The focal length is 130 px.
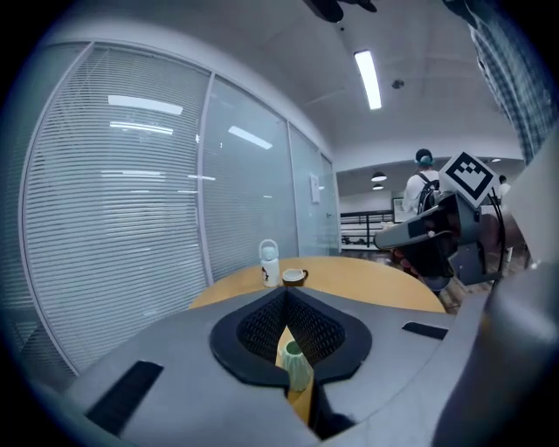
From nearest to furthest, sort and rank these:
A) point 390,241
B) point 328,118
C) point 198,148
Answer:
point 390,241 → point 198,148 → point 328,118

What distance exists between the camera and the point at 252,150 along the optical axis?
1070mm

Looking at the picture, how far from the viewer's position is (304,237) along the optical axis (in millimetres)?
1723

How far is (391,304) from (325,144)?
3.208 metres

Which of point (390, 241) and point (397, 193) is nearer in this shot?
point (390, 241)

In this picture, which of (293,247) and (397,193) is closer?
(293,247)

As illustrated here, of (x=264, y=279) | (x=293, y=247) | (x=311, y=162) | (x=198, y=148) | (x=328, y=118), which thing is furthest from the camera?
(x=328, y=118)

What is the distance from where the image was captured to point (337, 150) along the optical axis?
304.0 centimetres

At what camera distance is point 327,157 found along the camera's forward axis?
274.9cm

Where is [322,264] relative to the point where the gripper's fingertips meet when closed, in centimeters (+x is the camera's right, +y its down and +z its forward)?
(24.5, 21.4, 68.6)

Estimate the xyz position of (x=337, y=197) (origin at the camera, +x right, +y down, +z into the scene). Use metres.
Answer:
(1.380, -0.637, 3.149)

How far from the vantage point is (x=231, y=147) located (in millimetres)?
904

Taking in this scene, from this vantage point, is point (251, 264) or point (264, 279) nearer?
point (264, 279)

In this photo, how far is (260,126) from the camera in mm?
1149

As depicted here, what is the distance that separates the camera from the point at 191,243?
2.236 feet

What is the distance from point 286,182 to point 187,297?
4.441ft

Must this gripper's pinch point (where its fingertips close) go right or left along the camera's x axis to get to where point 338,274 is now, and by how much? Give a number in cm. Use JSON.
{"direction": "right", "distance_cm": 28.0}

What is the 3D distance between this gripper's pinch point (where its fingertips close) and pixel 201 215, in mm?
810

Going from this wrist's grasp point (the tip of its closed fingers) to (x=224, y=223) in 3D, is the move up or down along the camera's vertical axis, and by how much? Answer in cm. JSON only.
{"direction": "up", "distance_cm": 5.3}

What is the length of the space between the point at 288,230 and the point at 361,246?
8.765 ft

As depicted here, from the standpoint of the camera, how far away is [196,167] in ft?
2.312

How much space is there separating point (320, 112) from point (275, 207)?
2.854m

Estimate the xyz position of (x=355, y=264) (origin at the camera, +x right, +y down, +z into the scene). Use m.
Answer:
(0.443, 0.250, 0.721)

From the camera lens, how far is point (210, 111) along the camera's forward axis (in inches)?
28.84

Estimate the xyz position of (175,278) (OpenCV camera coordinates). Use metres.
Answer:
(-0.596, 0.314, 0.585)

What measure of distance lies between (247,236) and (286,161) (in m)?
1.004

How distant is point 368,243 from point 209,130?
12.224 feet
